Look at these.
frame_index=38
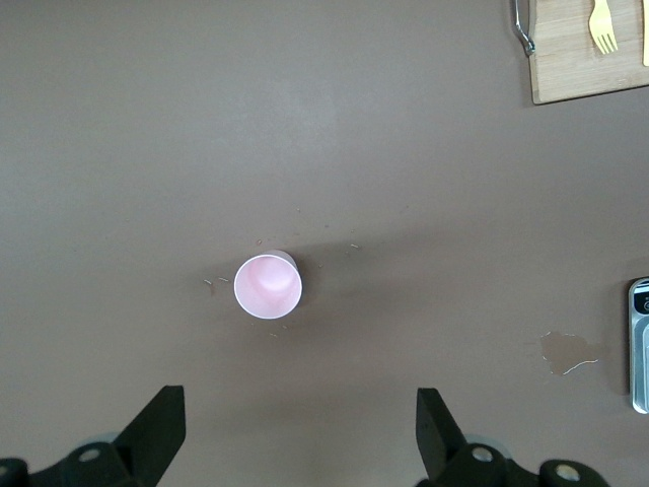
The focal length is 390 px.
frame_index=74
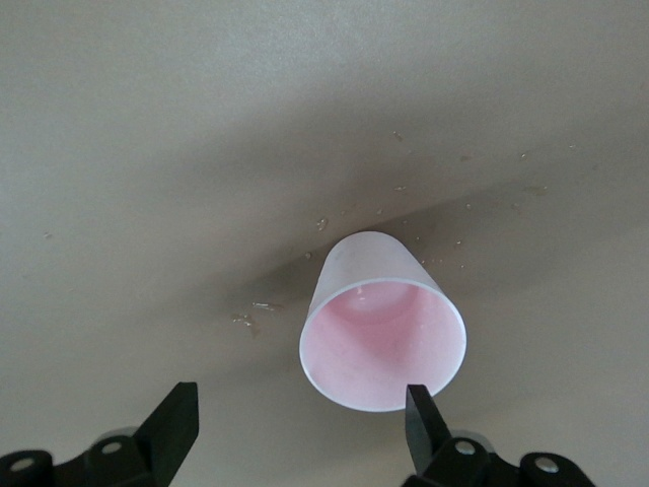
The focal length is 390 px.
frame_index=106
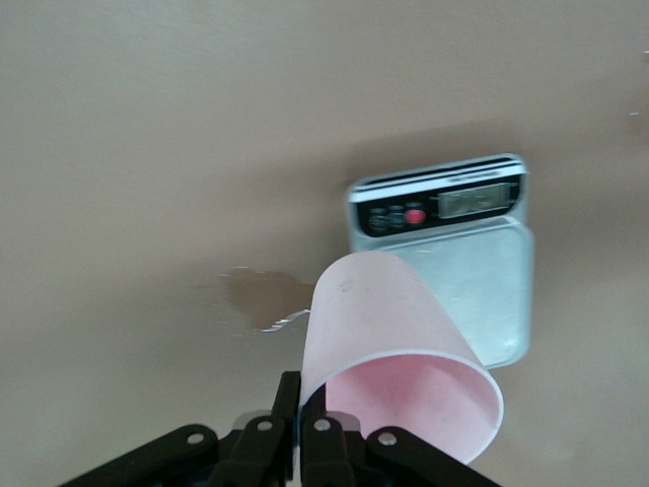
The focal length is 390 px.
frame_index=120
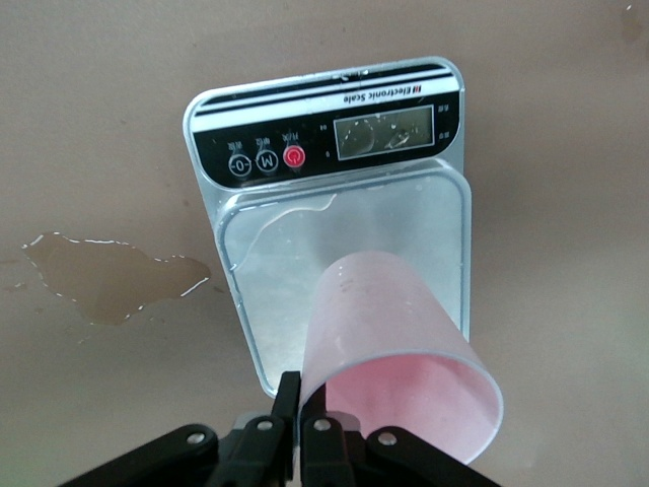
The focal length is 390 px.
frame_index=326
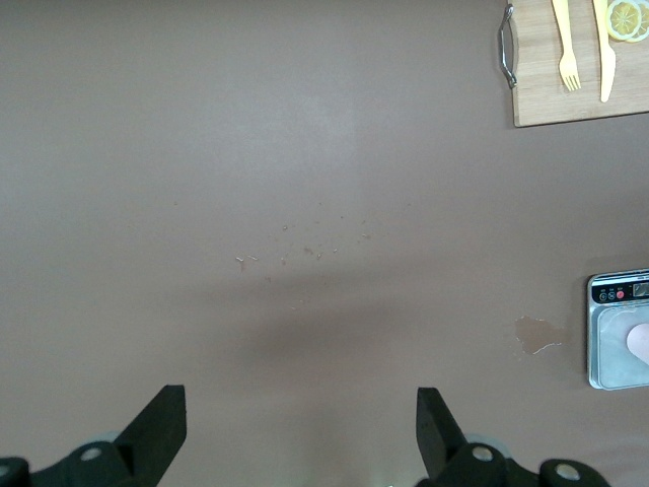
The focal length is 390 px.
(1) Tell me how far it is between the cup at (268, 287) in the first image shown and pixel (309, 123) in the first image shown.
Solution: 21.8 centimeters
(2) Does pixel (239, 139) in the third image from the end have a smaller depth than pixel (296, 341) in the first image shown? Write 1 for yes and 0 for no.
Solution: 1
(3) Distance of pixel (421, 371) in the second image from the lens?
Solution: 21.0 centimeters
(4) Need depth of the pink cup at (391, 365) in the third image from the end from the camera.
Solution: 20.1 centimeters
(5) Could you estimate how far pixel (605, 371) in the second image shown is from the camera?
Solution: 29.1 centimeters
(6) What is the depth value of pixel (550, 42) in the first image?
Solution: 47.7 centimeters
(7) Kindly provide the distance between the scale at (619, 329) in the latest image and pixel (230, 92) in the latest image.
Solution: 73.0 centimeters
